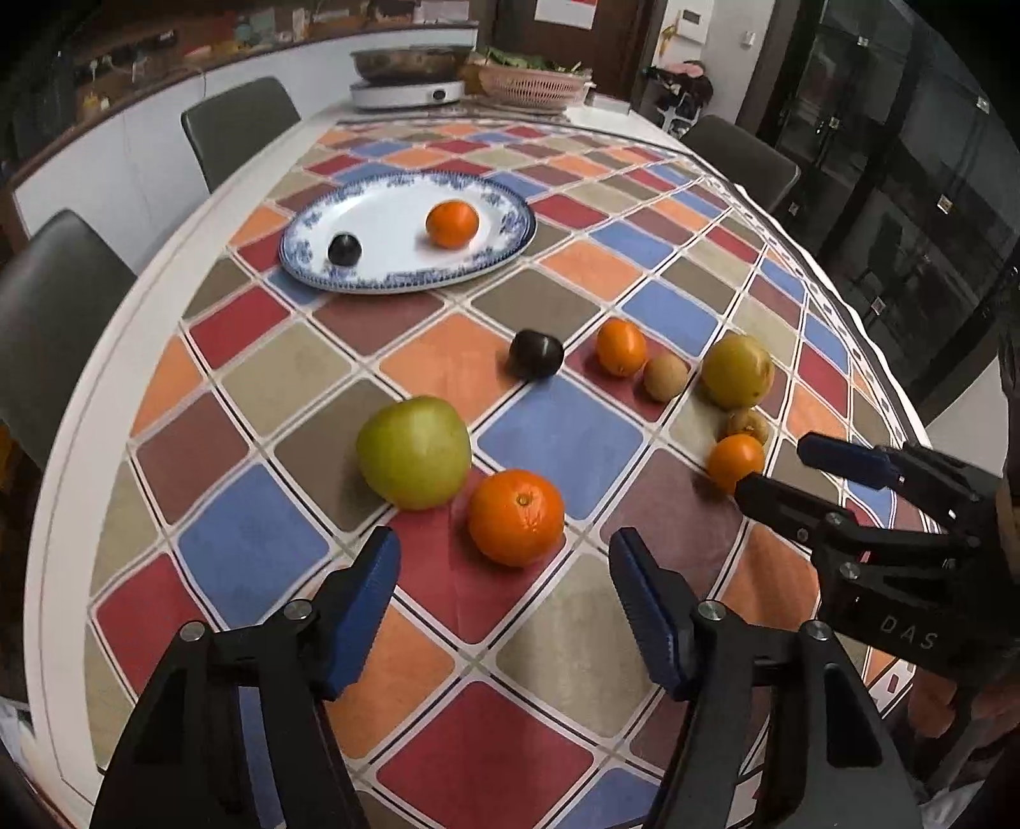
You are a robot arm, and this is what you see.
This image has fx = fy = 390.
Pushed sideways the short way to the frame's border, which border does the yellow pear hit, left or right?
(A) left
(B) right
B

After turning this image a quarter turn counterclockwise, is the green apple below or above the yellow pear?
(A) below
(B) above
A

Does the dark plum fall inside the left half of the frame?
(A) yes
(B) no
A

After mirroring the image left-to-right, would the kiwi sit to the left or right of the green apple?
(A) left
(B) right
A

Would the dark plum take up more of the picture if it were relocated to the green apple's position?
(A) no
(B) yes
B

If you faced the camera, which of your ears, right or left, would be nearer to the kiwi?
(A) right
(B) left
B

